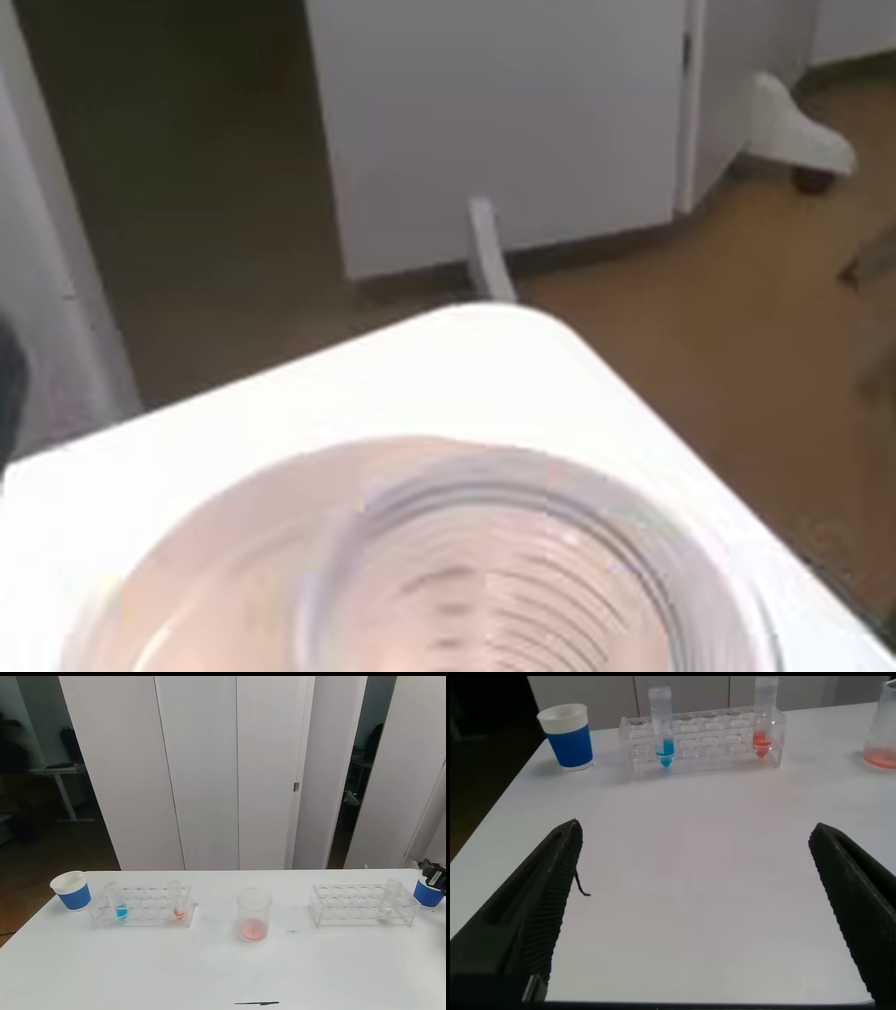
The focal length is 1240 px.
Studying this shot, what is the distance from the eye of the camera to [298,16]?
6.886 ft

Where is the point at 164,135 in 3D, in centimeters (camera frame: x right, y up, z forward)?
(-42.9, 30.1, 185.3)

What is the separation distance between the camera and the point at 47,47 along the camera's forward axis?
2.094 meters

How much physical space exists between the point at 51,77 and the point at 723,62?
113.6 cm

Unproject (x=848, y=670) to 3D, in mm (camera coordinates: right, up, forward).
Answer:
(73, -61, 227)

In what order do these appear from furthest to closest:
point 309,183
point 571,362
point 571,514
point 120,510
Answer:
point 309,183
point 571,362
point 120,510
point 571,514

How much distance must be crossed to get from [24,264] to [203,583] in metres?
0.790

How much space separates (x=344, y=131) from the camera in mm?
1314

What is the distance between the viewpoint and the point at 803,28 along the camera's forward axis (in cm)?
165.6

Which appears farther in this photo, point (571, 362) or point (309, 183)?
point (309, 183)

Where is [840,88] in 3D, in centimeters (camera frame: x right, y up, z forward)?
(52.5, 32.9, 172.9)

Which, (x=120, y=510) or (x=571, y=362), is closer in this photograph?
(x=120, y=510)

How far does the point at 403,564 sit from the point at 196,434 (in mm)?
167

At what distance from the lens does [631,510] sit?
141 mm

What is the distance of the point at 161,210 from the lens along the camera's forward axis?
5.595ft

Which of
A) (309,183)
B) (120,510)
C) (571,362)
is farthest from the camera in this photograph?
(309,183)

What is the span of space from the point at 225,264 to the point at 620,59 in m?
0.573

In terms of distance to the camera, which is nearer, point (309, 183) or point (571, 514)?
point (571, 514)

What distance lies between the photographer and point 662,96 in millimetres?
1367

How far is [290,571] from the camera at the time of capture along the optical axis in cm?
13.8

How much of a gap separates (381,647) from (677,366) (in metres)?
1.239

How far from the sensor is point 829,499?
1.190 m

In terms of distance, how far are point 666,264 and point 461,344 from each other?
119.1 cm
